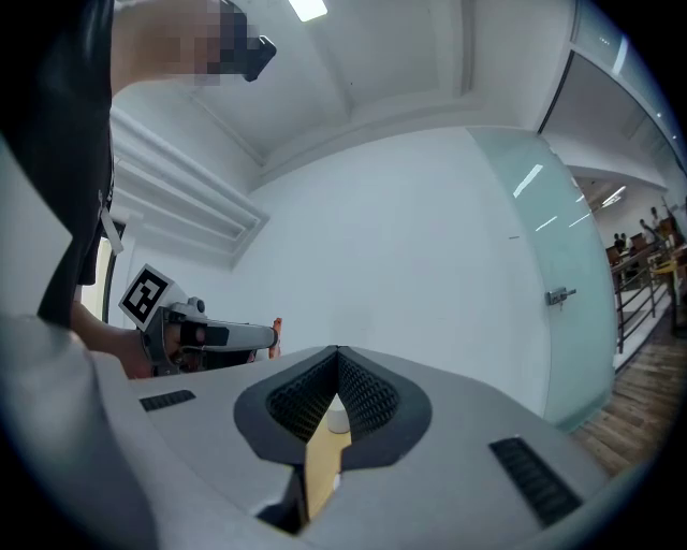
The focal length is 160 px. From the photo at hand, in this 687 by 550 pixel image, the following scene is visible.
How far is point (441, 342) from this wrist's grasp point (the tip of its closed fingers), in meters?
0.928

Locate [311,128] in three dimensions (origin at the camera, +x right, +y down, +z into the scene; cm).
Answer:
(-40.7, -189.3, 172.0)

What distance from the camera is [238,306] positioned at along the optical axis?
52.62 inches

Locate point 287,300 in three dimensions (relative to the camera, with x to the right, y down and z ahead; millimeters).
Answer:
(-415, 219, 1167)

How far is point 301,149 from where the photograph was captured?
66.73 inches

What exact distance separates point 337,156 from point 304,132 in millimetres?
1039

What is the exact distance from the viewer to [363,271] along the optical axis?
101.0 centimetres

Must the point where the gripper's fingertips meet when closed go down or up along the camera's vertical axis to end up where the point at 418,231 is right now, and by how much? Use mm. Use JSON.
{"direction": "up", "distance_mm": 299}

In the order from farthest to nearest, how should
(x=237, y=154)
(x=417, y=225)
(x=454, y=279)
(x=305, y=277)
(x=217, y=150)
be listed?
(x=237, y=154) → (x=217, y=150) → (x=305, y=277) → (x=417, y=225) → (x=454, y=279)

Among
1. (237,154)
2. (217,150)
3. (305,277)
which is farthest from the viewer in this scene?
(237,154)

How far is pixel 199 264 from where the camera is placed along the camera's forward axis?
1.175m

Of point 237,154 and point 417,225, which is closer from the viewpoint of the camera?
point 417,225

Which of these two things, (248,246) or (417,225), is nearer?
(417,225)

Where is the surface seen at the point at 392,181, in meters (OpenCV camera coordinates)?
(0.363, -0.658, 1.067)

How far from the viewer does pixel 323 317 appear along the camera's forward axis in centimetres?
104.0

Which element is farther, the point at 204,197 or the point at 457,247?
the point at 204,197

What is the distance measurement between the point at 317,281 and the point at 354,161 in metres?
1.051

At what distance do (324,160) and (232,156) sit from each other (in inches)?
47.85

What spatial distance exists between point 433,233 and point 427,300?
40.5 centimetres

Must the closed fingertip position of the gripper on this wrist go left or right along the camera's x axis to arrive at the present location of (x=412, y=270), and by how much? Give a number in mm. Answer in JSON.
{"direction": "right", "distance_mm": 420}

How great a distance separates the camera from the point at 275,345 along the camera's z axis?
19.0 cm

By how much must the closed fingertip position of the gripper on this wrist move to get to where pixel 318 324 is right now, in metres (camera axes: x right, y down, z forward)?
(-0.155, 0.306, 0.935)

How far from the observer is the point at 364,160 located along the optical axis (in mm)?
1193

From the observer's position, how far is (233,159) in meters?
1.502

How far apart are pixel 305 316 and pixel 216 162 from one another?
187.7cm

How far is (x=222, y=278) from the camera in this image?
4.552 feet

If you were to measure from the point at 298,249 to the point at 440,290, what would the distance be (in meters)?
1.011
